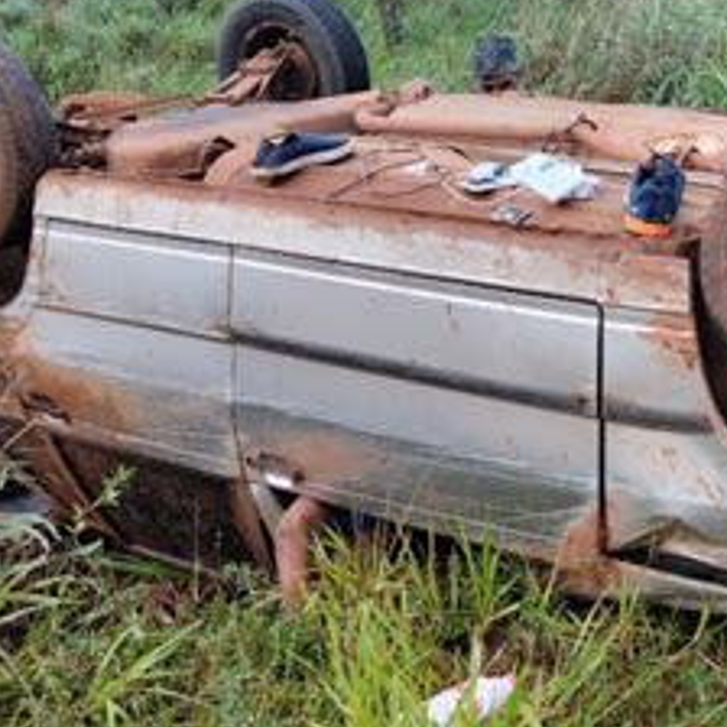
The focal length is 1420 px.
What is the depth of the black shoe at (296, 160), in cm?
332.4
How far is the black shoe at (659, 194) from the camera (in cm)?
277.3
